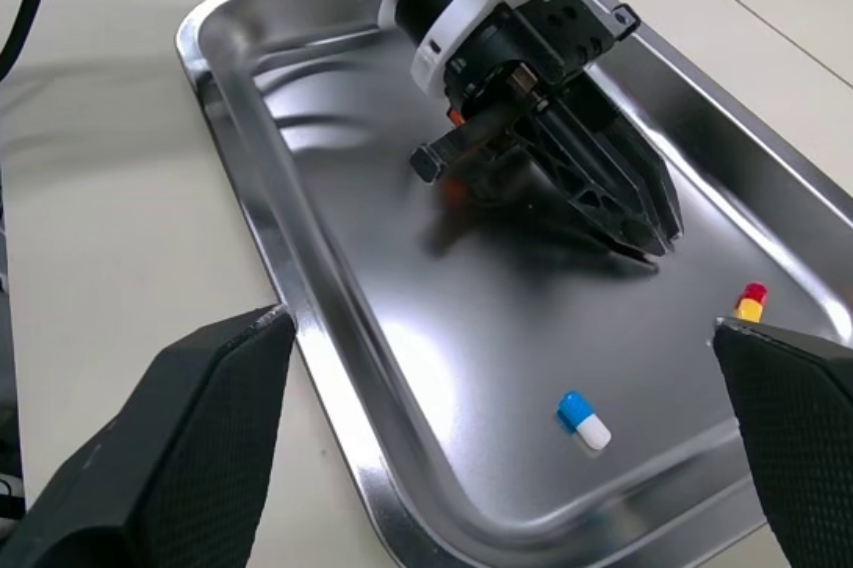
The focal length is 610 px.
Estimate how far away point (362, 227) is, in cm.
24.0
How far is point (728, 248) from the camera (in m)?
0.25
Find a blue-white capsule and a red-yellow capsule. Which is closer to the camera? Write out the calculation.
Blue-white capsule: pixel (578, 417), depth ≈ 19.5 cm
Red-yellow capsule: pixel (752, 304), depth ≈ 22.6 cm
Comparison: 19.5 < 22.6
Closer: blue-white capsule
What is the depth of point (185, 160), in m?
0.26
